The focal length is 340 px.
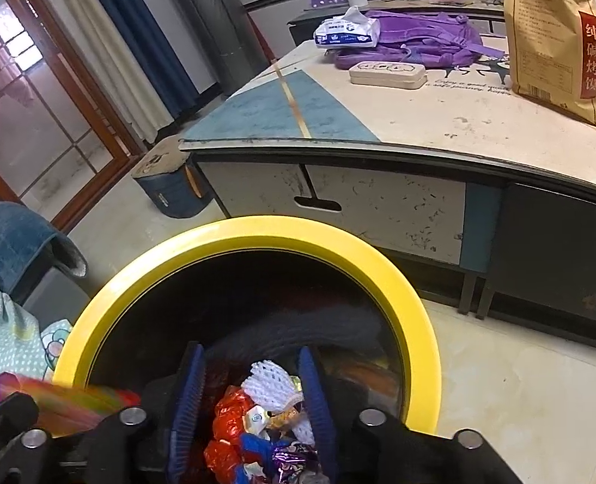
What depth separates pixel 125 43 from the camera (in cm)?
147.8

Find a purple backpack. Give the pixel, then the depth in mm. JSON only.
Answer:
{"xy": [412, 42], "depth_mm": 643}

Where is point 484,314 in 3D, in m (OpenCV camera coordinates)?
(0.400, 0.143, 0.620)

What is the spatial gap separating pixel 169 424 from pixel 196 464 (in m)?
0.346

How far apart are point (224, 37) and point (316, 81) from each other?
4.945ft

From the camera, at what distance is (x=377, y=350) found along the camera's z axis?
0.236m

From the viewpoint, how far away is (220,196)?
2.676 feet

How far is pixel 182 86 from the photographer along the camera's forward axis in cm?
186.4

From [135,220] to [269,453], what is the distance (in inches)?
54.15

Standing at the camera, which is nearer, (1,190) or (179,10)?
(1,190)

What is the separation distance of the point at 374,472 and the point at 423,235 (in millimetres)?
550

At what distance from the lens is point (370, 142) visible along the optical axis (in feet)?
1.561

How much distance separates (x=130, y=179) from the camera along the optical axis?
70.17 inches

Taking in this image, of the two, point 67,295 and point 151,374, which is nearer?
point 151,374

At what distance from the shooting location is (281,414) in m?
0.334

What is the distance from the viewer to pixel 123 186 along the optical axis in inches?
68.50

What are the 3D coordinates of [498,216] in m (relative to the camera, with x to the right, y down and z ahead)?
(0.305, -0.044, 0.439)

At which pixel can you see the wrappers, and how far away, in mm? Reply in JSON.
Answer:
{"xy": [265, 436], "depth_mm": 335}

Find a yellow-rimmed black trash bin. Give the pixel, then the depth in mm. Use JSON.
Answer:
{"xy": [255, 235], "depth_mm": 269}
